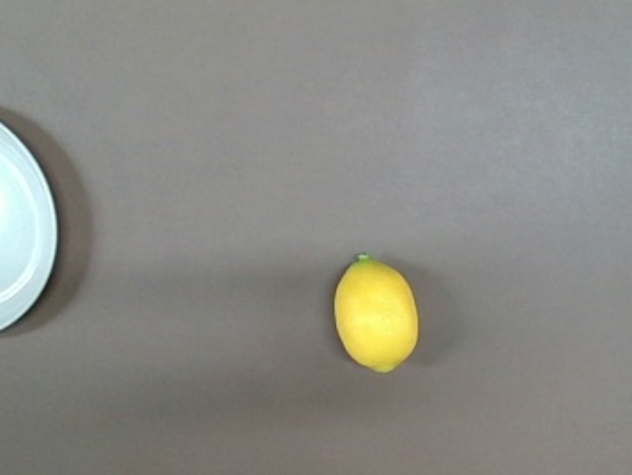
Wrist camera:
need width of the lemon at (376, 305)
Maybe 7.0 cm.

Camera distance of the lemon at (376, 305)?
That's 51.3 cm.

